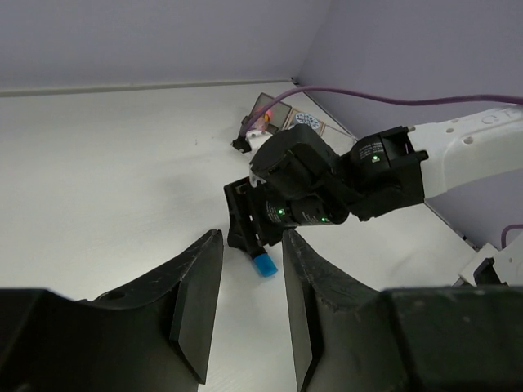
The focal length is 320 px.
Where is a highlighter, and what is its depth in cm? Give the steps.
Location: (264, 265)
Endpoints: (258, 256), (270, 276)
Size in the image = sqrt((270 - 258)^2 + (276 - 256)^2) = 23 px
Real size ≈ 3.4 cm
Depth = focal length * real size / size in the image = 320 * 3.4 / 23 = 47.3 cm
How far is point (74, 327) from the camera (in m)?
0.041
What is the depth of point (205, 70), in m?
0.801
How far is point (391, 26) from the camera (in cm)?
78.6
